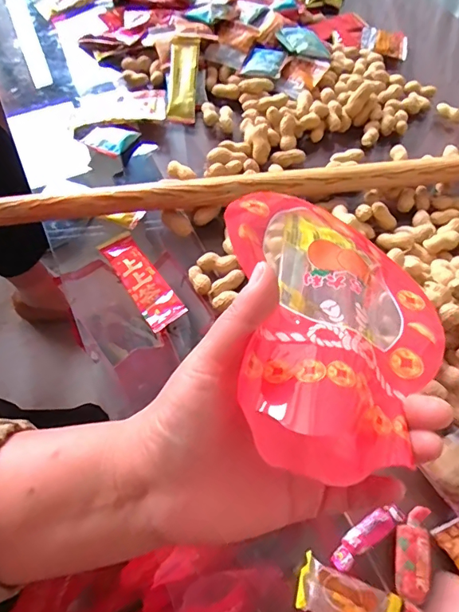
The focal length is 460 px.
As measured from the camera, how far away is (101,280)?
0.792 m

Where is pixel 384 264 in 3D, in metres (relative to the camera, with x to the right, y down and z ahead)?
(0.114, -0.030, 0.335)

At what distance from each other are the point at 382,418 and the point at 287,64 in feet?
1.439

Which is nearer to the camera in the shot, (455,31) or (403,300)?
(403,300)

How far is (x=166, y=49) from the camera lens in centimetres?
52.5

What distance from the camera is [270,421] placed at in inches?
7.91

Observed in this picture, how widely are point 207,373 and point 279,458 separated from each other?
51 millimetres

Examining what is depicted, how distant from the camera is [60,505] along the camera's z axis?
21.9 cm

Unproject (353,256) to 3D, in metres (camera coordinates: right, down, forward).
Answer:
(0.079, -0.032, 0.292)

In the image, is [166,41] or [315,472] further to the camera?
[166,41]

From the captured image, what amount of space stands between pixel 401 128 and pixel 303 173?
0.517ft

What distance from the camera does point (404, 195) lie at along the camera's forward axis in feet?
1.474

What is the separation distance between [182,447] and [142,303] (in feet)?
0.676

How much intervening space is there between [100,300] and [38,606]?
486 mm

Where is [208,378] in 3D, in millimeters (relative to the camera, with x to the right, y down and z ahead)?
(-10, 33, 208)

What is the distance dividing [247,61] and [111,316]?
513 mm

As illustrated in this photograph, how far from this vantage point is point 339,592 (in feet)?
0.950

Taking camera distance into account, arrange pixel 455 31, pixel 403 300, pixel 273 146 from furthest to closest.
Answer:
pixel 455 31
pixel 273 146
pixel 403 300

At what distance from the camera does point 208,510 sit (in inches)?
8.77

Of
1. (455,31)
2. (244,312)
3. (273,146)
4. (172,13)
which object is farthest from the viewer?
(455,31)

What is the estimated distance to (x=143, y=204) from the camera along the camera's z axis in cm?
42.1

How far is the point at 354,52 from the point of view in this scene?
553mm

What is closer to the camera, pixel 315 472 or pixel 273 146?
pixel 315 472
